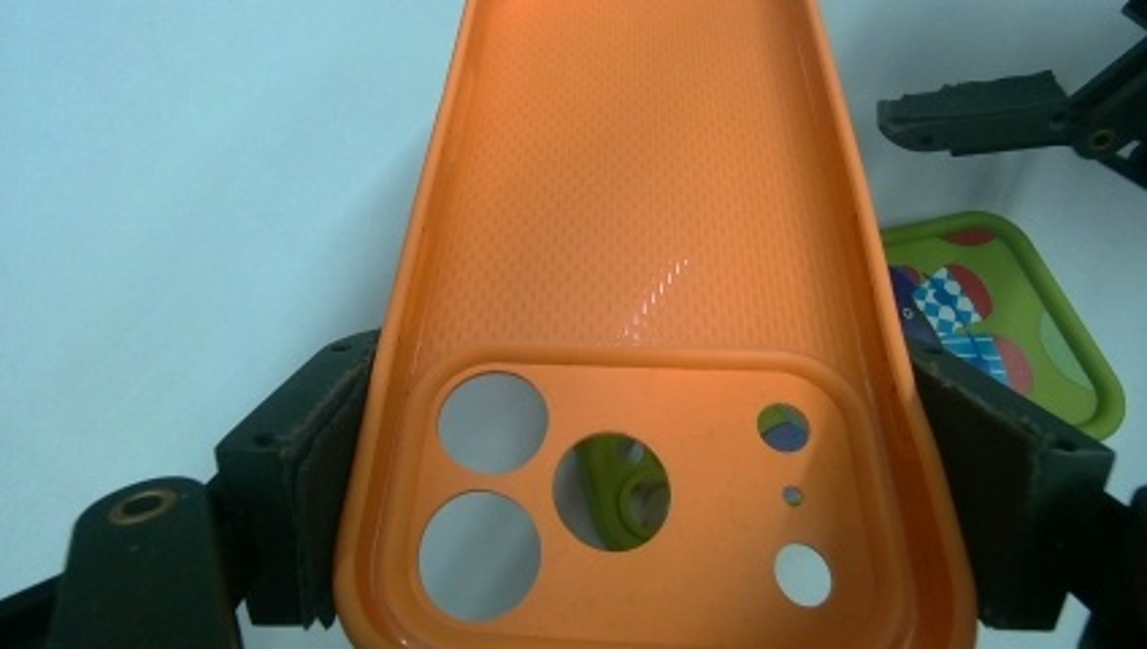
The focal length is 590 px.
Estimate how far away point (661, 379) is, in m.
0.088
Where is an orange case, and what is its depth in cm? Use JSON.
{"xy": [642, 255], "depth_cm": 9.9}
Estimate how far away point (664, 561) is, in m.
0.077
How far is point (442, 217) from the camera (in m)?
0.103
